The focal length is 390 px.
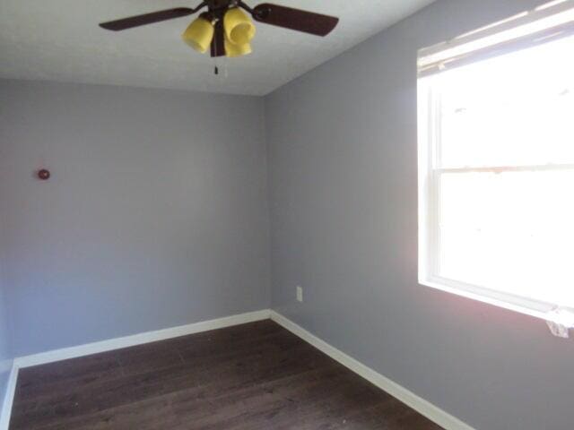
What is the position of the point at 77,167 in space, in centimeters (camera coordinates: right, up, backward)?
(-173, 40, -321)

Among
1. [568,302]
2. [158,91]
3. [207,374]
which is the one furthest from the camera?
[158,91]

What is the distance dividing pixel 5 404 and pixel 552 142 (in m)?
3.36

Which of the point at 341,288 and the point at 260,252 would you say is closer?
the point at 341,288

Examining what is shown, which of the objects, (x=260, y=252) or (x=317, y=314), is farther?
(x=260, y=252)

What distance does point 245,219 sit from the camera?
3.90 metres

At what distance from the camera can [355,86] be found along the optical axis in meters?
2.64

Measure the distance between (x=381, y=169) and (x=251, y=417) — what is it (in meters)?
1.72

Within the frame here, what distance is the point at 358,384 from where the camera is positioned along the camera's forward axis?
104 inches

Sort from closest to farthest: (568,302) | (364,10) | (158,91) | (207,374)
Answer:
(568,302), (364,10), (207,374), (158,91)

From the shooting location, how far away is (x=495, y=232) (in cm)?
193

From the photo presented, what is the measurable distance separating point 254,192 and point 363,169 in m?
1.57

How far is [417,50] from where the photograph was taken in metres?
2.15

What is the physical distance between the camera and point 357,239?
2.72 meters

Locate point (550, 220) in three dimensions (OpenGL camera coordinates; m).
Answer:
(1.15, -0.03, -1.70)

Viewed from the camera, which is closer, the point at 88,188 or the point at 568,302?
the point at 568,302

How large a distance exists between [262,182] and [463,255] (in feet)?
7.51

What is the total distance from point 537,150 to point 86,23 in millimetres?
2346

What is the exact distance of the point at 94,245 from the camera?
330cm

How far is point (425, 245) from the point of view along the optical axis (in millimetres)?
2232

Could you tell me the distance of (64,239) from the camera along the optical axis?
3191 mm

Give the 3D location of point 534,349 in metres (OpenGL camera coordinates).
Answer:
(1.08, -0.59, -1.69)

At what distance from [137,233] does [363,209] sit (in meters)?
2.02
